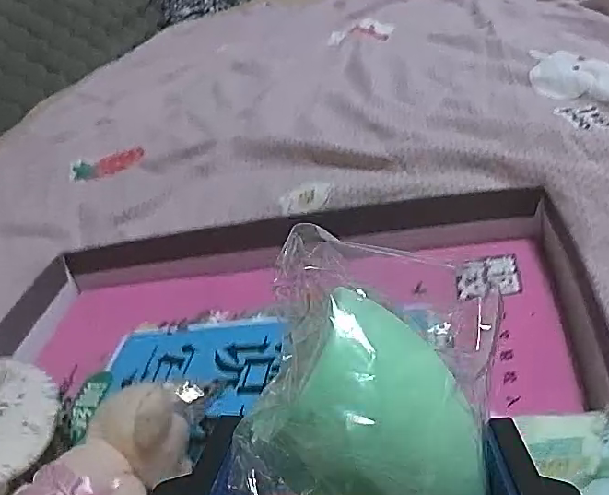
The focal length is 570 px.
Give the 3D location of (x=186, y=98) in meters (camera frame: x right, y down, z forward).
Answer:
(-0.130, -0.162, 0.598)

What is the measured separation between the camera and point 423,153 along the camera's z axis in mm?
364

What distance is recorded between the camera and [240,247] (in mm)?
325

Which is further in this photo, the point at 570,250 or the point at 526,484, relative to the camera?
the point at 570,250

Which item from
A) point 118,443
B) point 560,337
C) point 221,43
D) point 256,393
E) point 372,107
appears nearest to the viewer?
point 118,443

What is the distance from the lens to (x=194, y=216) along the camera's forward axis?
389 mm

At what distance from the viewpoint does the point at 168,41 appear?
844 millimetres

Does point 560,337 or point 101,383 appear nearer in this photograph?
point 560,337

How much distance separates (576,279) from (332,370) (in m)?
0.165

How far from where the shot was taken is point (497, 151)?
1.146ft

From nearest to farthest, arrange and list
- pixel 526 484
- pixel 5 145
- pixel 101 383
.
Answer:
1. pixel 526 484
2. pixel 101 383
3. pixel 5 145

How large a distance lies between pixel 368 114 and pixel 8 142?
49.6 centimetres

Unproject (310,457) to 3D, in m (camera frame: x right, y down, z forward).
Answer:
(0.001, 0.036, 0.093)

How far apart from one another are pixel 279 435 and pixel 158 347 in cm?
20.6

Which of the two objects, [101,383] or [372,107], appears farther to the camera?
[372,107]

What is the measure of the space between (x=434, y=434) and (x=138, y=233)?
33.2 cm

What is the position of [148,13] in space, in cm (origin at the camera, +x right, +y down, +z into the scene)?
(-36.7, -53.6, 119.9)

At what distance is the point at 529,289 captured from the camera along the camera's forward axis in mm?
251

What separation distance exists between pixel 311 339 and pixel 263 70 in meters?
0.545

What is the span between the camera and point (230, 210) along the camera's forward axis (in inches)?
15.07

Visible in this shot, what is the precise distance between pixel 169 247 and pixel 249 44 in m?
0.459

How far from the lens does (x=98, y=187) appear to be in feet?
1.552

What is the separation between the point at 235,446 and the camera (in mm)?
103
